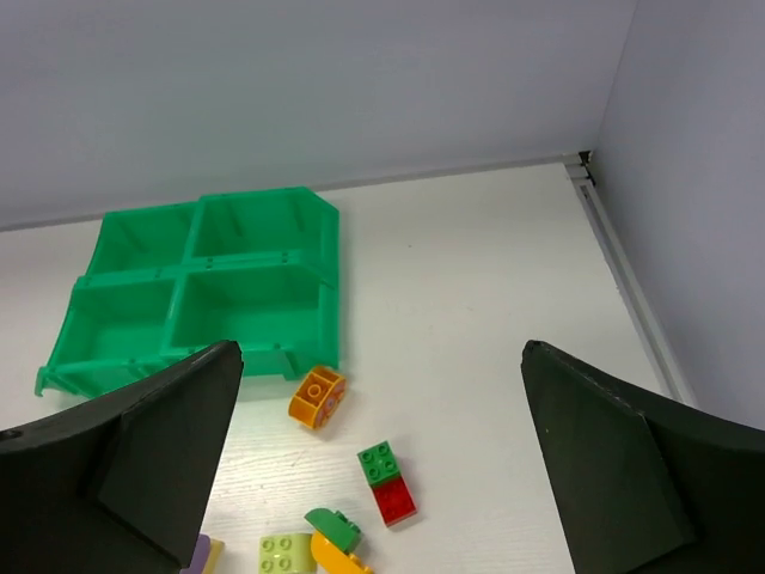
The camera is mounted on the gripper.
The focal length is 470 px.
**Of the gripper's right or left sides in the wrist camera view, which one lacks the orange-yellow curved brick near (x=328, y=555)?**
Right.

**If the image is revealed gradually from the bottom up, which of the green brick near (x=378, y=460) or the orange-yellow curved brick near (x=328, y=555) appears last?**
The green brick.

